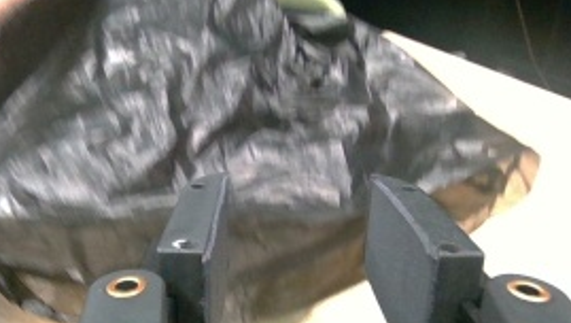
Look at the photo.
Question: The surface at 300,149 is how far from the camera?
Answer: about 183 mm

Question: whats closer to the camera the surface at 421,234 or the surface at 213,28
Answer: the surface at 421,234

Question: Find the distance between the surface at 105,154 and the surface at 406,217.
Answer: about 121 mm

Question: What distance separates the surface at 213,28 from the surface at 187,283?
Answer: about 163 mm

Question: How far does the surface at 187,283 lie from the point of view of this shot?
Answer: about 72 mm

Question: Camera-to-surface at 463,41 range?
Answer: about 1726 mm

Question: Depth estimate for the surface at 105,154, please.
Answer: about 167 mm

